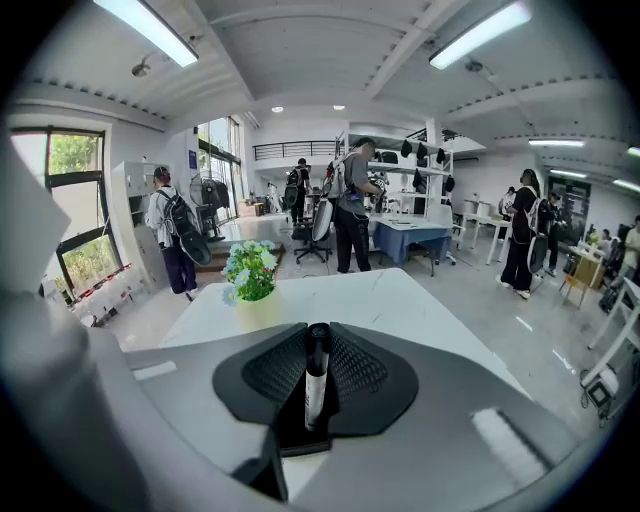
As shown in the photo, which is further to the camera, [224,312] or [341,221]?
[341,221]

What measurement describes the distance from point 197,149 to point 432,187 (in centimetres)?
559.1

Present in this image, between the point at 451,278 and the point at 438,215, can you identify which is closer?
the point at 451,278

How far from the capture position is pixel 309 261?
2.35 meters

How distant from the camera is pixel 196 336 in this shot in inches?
10.17

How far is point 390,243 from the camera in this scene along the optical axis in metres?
1.65

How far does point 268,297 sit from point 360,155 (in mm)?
1539

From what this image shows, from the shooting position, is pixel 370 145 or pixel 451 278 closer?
pixel 370 145

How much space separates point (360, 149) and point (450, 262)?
218.8 cm

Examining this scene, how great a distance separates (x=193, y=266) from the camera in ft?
5.26

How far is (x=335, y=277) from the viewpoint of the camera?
0.49 meters

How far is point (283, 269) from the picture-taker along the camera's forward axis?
2.13 metres

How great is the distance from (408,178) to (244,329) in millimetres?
5785

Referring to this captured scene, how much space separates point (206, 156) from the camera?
353.4 cm

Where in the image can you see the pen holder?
(299,438)

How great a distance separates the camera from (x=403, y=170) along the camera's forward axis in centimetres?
210.3

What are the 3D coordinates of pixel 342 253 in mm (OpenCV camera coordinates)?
(263, 32, 1782)

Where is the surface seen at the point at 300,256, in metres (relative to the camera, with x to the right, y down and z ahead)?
(-0.314, 0.089, 2.351)
